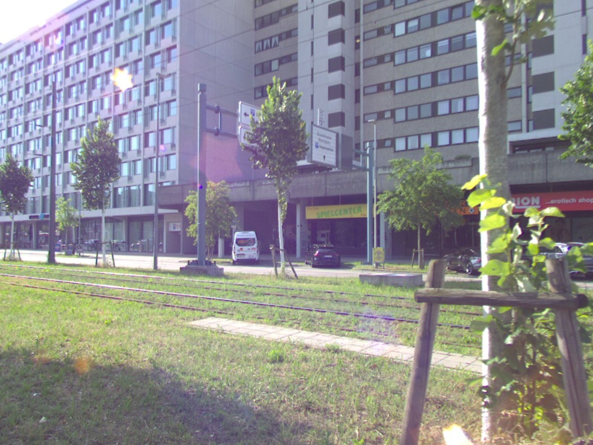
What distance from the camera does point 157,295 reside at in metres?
11.9

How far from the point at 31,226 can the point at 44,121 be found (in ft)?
50.9

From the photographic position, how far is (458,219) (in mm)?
28906

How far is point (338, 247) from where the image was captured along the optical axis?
46.7 meters

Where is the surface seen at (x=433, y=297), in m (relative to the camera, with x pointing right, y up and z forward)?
(3.20, -1.73, 12.17)

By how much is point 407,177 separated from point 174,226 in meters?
31.0

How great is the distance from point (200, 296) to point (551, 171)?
25225 millimetres

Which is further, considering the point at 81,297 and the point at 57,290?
the point at 57,290

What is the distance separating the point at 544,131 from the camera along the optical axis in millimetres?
40135

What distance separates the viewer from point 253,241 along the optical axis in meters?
35.0

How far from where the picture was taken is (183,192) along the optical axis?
44949 millimetres

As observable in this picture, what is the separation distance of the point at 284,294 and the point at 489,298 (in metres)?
4.77

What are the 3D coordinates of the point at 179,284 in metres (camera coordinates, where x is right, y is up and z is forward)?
(-3.57, -1.85, 14.68)

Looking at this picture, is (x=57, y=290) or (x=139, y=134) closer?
(x=57, y=290)

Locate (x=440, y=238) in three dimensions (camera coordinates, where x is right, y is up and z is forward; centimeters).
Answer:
(1116, -126, 4053)

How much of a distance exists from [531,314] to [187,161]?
147 ft

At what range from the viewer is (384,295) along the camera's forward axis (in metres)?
11.9

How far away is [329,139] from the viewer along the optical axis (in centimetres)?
2667

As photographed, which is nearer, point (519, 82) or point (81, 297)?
point (519, 82)

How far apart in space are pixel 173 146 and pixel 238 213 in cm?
1127

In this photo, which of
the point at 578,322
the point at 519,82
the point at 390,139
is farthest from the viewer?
the point at 390,139

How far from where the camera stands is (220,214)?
37.6 m

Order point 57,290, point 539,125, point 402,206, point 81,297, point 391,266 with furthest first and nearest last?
point 539,125 > point 391,266 > point 402,206 > point 57,290 > point 81,297
